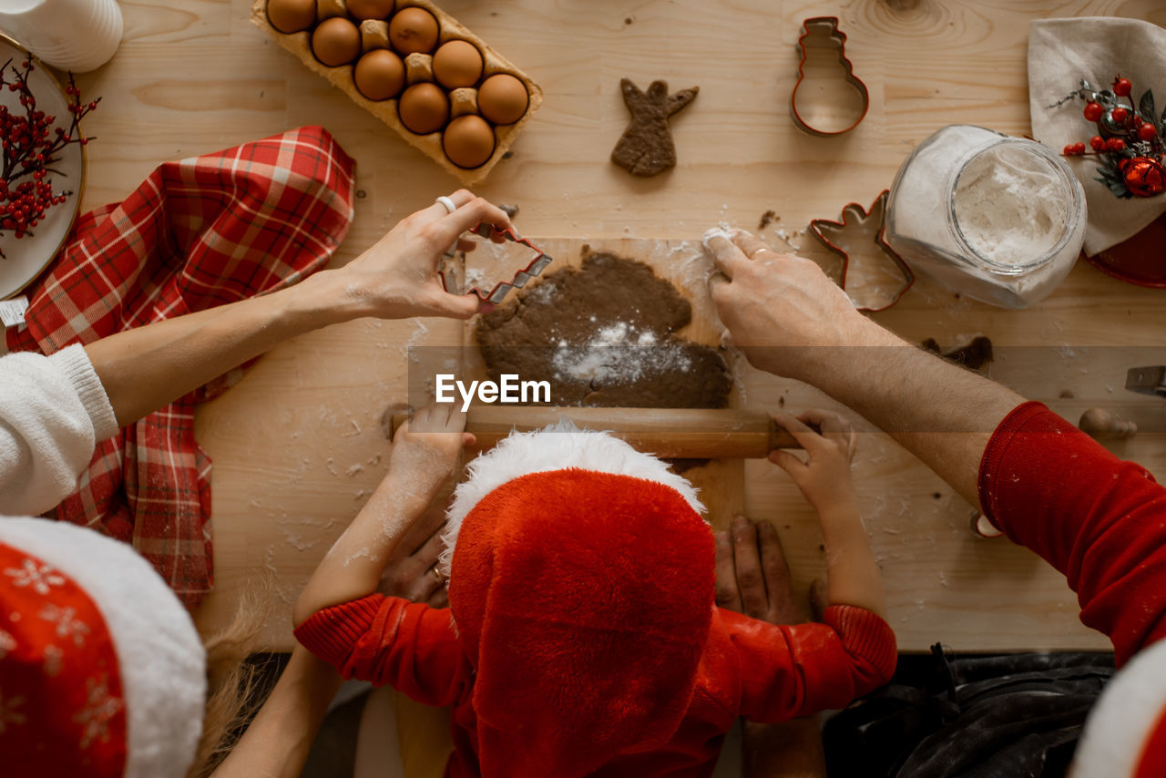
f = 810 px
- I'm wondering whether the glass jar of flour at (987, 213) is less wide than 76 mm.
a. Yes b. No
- b
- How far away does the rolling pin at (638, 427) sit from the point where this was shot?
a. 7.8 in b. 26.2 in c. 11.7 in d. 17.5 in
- b
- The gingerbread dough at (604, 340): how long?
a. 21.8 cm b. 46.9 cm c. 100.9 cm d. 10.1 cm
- a
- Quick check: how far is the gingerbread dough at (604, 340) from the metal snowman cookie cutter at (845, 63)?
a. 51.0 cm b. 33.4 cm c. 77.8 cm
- b
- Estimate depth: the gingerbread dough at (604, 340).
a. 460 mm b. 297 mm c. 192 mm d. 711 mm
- d
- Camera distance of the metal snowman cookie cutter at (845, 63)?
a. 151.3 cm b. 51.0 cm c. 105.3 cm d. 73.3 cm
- d
